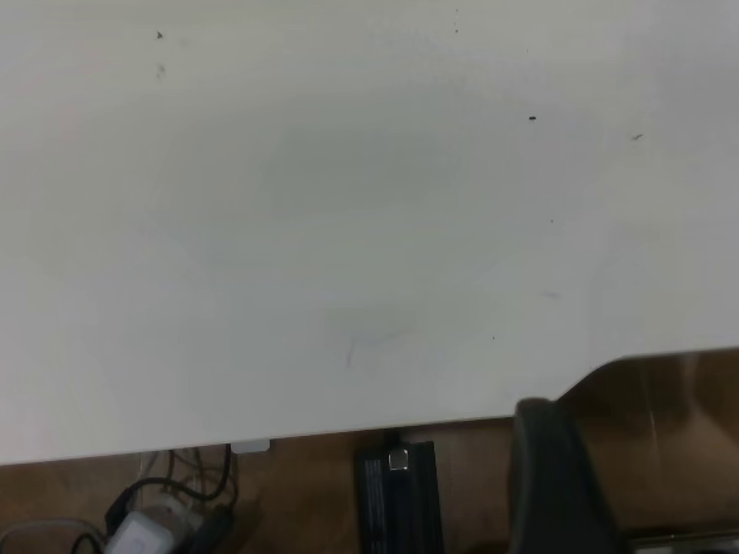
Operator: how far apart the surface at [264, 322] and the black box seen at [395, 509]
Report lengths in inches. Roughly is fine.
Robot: About 33 in.
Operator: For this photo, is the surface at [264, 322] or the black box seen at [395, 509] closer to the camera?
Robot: The surface at [264, 322].
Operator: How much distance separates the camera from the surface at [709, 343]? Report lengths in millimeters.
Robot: About 396 mm.
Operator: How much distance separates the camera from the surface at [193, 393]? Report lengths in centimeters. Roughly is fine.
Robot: About 40 cm.
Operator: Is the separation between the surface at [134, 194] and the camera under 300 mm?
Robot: No.
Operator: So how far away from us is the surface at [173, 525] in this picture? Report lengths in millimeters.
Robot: About 1207 mm.
